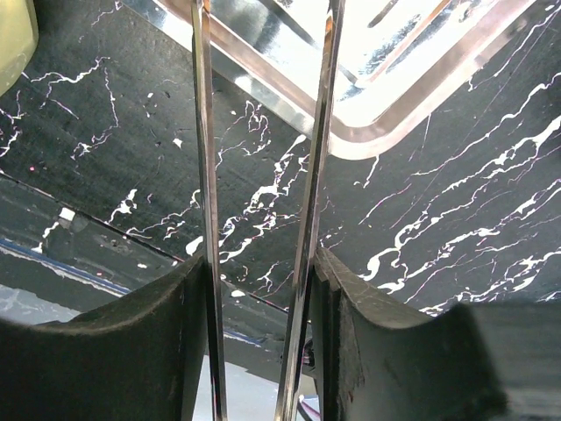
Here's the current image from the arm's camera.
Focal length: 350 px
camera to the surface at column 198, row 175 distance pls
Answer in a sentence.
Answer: Relative to the camera, the surface at column 198, row 175 sits at a depth of 248 millimeters.
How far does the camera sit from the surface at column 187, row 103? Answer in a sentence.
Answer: Looking through the camera, the surface at column 187, row 103 is about 213 millimeters away.
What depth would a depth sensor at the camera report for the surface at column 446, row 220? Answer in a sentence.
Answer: The camera sees the surface at column 446, row 220 at a depth of 300 millimeters.
